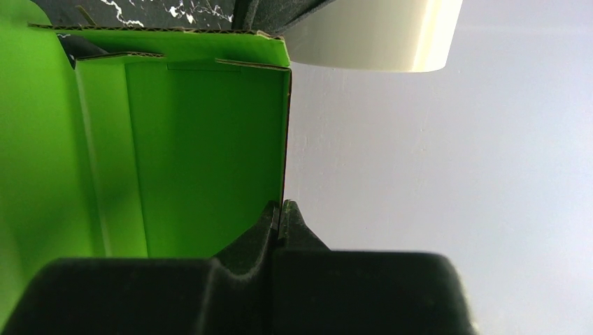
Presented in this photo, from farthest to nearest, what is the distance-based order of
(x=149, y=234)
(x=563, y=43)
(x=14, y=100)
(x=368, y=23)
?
(x=563, y=43), (x=368, y=23), (x=149, y=234), (x=14, y=100)

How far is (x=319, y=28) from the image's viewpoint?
351 millimetres

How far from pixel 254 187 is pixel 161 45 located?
74 mm

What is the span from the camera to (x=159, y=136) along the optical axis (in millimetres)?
148

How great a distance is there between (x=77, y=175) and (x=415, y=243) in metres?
0.657

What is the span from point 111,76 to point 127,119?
0.068ft

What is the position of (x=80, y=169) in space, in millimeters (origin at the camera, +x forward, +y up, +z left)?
(124, 1, 90)

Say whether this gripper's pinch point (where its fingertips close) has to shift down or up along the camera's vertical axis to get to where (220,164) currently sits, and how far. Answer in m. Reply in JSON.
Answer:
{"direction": "up", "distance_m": 0.021}

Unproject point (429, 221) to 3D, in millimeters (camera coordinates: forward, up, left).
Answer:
(645, -109, -283)

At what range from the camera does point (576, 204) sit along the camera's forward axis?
601 mm

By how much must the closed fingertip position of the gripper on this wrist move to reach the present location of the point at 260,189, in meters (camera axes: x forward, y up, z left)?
(0.001, 0.008, 0.010)

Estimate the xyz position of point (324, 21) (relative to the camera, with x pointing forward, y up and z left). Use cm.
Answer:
(34.6, 17.1, -3.1)

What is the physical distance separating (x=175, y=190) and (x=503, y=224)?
27.23 inches

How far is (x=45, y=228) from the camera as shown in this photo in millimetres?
111

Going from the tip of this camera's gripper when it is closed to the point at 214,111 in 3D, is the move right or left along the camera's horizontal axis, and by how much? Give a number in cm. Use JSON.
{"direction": "left", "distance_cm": 3.1}

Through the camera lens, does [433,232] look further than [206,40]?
Yes

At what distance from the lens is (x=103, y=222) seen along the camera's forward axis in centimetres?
13.8

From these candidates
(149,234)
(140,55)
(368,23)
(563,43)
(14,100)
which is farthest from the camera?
(563,43)

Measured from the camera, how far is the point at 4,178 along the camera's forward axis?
0.320 ft

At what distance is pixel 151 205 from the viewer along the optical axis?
6.24 inches

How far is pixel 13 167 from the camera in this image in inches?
3.92

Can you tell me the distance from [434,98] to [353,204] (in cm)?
27.1

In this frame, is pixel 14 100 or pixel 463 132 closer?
pixel 14 100

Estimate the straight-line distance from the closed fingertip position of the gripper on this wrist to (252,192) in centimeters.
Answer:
1.6

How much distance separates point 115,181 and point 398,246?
2.061 feet

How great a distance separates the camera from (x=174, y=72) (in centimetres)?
13.9
